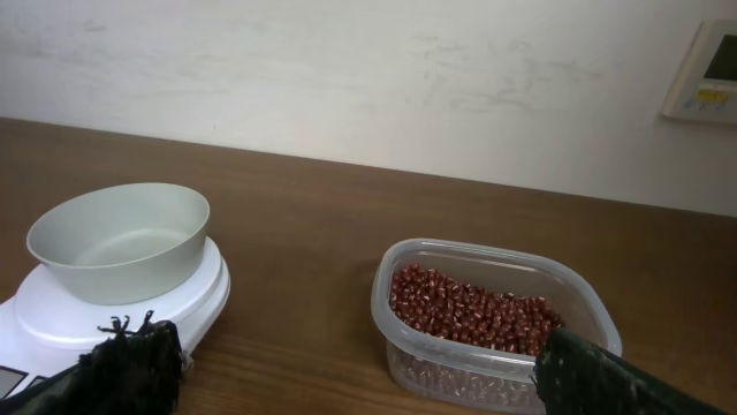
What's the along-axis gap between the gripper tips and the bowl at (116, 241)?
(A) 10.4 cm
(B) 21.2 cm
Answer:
B
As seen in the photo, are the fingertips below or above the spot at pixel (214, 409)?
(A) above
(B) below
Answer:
A
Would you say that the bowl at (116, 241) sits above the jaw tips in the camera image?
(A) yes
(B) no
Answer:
A
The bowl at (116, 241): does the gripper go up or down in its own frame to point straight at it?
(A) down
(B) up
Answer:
A
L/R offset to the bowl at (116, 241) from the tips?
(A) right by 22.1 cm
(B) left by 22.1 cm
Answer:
B
